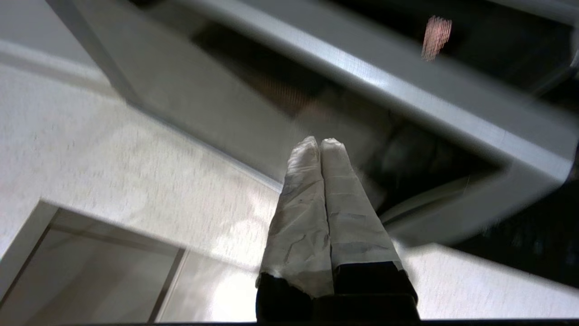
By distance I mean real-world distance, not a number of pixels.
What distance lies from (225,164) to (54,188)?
232mm

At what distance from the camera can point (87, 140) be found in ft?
1.395

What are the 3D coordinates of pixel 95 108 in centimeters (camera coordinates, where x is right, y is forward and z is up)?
(-28.7, 43.8, 8.5)

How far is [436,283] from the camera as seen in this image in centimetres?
38.8

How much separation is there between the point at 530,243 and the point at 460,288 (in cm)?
12.3

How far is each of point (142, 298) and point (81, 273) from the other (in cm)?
9.0

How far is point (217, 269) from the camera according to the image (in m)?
0.399

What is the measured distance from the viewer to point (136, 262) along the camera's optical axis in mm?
400

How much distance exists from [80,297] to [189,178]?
209mm

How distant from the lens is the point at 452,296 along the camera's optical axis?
38.4cm

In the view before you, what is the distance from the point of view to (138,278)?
397mm

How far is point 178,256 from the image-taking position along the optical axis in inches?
15.85

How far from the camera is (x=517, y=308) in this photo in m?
0.380

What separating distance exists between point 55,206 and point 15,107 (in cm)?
16.8

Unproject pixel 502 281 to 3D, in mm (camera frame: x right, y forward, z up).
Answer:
(288, 393, -155)

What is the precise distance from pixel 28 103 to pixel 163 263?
312mm

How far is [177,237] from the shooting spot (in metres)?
0.390

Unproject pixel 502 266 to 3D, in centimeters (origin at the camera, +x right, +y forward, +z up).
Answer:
(29.2, 39.9, -13.7)
